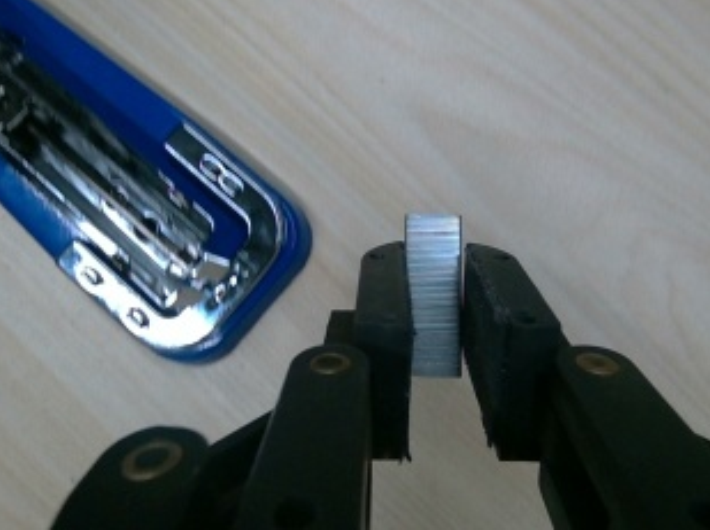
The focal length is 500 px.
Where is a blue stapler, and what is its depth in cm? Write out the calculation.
Position in the image: (168, 228)
Endpoints: (19, 219), (141, 83)
Size in the image = sqrt((141 - 19)^2 + (219 - 83)^2) = 183 px
Actual size ≈ 5.2 cm
Distance from the camera = focal length * actual size / size in the image = 500 * 5.2 / 183 = 14.2 cm
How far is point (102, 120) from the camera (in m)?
0.14
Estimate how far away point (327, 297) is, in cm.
15.0
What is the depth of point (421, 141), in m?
0.15
